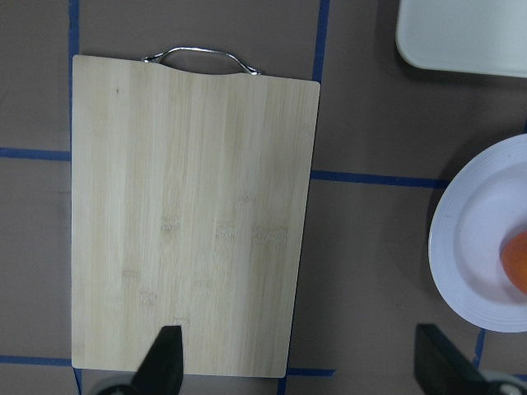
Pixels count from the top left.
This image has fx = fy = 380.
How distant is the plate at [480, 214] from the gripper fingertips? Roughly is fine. The fingertips are 34cm from the plate at [480, 214].
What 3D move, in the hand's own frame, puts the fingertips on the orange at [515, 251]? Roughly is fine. The gripper should go 26cm right, 3cm down and 26cm forward.
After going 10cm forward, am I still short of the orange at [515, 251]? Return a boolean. True
